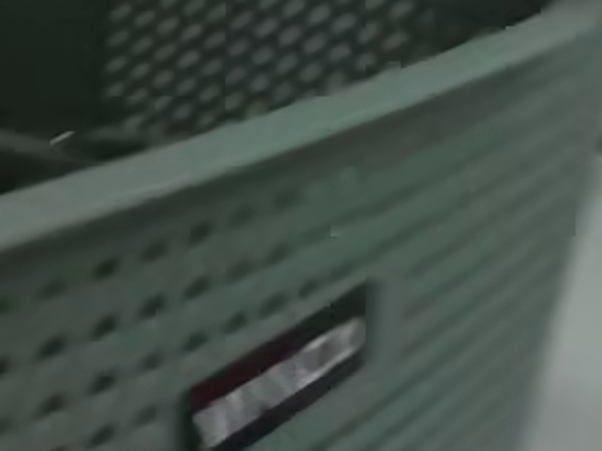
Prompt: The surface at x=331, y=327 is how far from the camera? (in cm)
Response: 25.4

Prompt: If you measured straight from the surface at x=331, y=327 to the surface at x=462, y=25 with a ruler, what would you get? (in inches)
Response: 7.1

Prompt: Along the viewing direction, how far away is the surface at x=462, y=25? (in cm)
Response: 41.1

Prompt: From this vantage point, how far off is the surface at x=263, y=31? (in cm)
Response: 45.4

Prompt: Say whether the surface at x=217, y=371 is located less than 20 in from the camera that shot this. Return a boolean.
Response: True

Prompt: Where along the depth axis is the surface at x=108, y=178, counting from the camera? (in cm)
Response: 18.4

